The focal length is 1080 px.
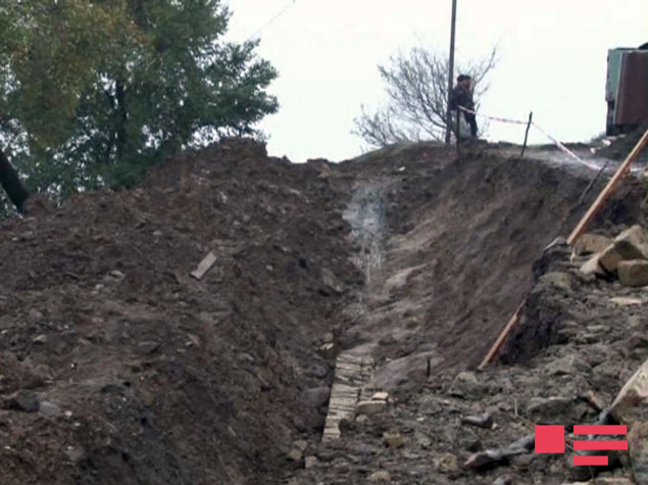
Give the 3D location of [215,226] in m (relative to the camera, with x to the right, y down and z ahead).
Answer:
(-1.70, -0.26, 16.88)

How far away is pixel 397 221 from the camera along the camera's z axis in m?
19.6

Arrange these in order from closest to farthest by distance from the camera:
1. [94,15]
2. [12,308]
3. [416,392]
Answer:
[416,392]
[12,308]
[94,15]

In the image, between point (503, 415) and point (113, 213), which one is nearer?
point (503, 415)

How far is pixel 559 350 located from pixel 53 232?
8307 mm

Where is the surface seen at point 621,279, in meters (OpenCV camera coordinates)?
(2.50, 0.31, 9.02)

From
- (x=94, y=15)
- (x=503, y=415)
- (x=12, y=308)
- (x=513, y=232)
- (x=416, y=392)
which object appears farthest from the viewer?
(x=94, y=15)

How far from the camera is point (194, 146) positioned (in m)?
26.0

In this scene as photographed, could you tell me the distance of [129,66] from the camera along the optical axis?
2242cm

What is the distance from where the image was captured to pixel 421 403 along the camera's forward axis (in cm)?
763

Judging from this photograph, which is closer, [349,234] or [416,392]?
[416,392]

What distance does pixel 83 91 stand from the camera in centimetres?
2114

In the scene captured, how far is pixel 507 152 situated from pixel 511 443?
12292 millimetres

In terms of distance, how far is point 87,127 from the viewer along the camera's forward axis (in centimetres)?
2477

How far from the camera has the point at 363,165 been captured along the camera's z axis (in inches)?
966

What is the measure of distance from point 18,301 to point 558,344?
5.55 meters

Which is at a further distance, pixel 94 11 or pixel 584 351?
pixel 94 11

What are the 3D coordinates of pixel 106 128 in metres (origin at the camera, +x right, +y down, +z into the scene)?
(-4.99, -2.62, 24.70)

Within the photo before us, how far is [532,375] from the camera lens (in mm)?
7543

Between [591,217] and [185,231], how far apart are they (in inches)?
284

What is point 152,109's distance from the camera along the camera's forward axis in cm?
2431

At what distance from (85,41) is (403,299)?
706cm

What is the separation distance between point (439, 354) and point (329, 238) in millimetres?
6557
